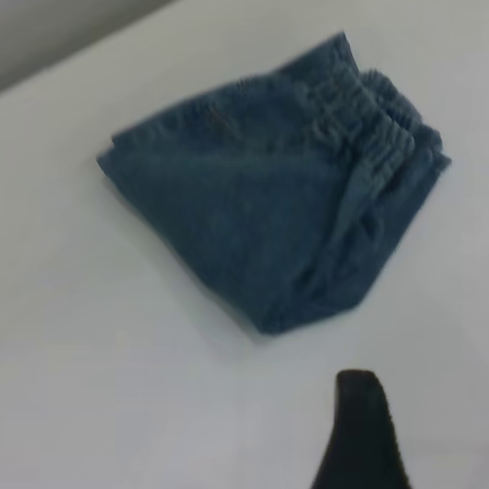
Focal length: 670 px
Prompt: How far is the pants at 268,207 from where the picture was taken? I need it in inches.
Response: 22.4 inches.

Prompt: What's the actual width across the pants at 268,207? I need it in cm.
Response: 25.6 centimetres.

